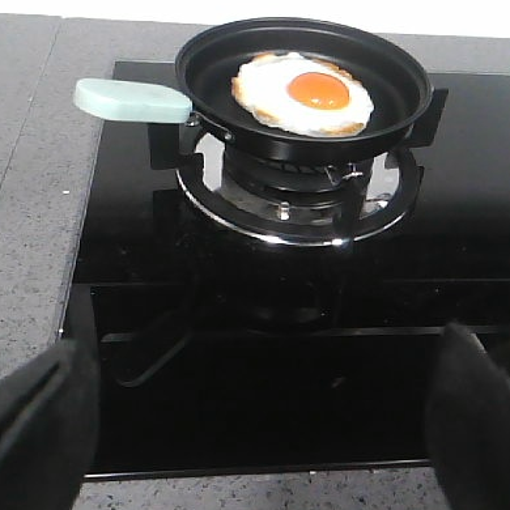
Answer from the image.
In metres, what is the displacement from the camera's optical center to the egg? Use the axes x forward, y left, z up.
(0.414, -0.012, 0.097)
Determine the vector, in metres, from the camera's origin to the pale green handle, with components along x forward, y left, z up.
(0.317, 0.077, 0.071)
